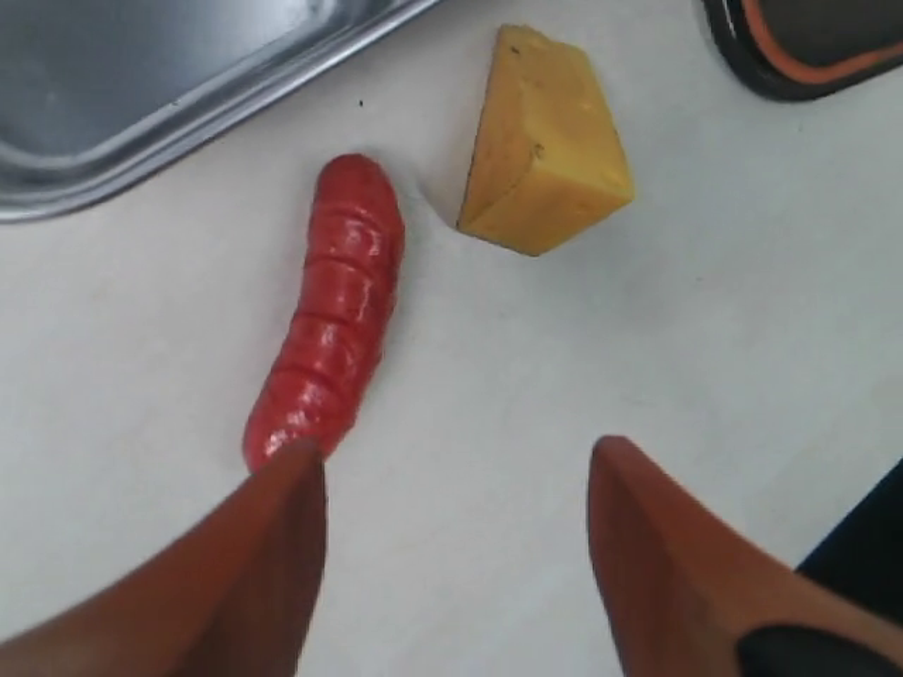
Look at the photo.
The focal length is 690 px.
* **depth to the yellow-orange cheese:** 0.190 metres
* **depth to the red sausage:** 0.185 metres
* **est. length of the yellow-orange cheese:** 0.070 metres
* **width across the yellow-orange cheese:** 0.049 metres
